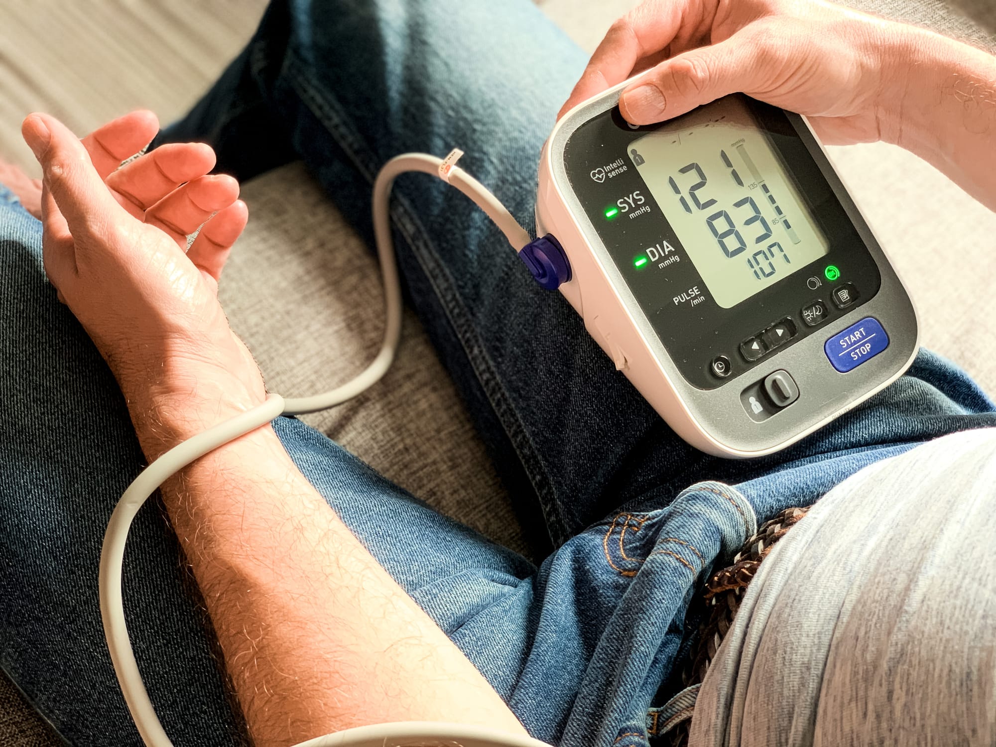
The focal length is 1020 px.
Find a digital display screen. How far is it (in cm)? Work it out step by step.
Pixel: (728, 200)
Endpoints: (676, 120), (782, 278)
Apparent span = √((782 − 676)² + (278 − 120)²) = 190 px
True span ≈ 8.2 cm
Distance = focal length × true span / apparent span = 1020 × 8.2 / 190 = 44.0 cm
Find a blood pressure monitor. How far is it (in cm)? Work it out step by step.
Pixel: (724, 269)
Endpoints: (565, 116), (861, 400)
Apparent span = √((861 − 565)² + (400 − 116)²) = 410 px
True span ≈ 17.5 cm
Distance = focal length × true span / apparent span = 1020 × 17.5 / 410 = 43.5 cm
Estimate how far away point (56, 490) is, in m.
0.406
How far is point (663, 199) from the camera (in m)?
0.431
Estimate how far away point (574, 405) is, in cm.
46.2
